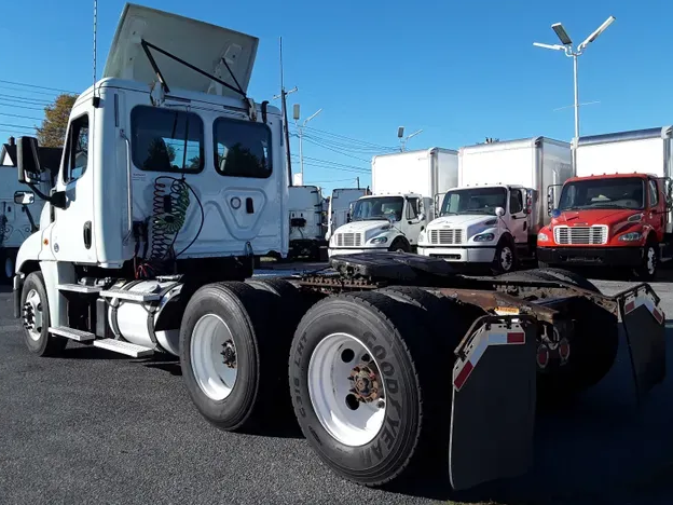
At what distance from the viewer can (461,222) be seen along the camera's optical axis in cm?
1574

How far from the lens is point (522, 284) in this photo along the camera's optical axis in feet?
16.7

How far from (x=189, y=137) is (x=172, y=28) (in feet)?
4.32

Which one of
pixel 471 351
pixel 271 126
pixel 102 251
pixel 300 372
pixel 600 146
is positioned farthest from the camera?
pixel 600 146

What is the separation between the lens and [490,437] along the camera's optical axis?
3283mm

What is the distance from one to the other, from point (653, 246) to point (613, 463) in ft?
39.5

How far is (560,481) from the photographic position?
377 centimetres

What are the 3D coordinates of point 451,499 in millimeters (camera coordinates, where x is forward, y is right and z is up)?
(3554, 630, -1353)

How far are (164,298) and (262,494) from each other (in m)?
2.48

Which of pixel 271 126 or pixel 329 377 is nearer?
pixel 329 377

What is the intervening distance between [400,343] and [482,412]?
0.54 m

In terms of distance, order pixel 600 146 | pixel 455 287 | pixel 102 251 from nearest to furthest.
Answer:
1. pixel 455 287
2. pixel 102 251
3. pixel 600 146

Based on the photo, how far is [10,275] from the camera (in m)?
20.1

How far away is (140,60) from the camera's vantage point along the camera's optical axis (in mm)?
6775

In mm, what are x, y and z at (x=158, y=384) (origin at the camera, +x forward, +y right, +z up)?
(6147, -1699, -1258)

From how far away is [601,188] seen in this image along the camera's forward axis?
15379 millimetres

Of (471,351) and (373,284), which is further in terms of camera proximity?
(373,284)

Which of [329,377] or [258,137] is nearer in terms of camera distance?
[329,377]

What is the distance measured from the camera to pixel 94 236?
615 cm

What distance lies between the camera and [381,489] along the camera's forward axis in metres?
3.64

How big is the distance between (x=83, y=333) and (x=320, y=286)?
3.10 meters

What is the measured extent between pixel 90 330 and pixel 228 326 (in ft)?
9.73

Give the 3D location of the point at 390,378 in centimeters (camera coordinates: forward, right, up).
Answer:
(345, 29, -67)
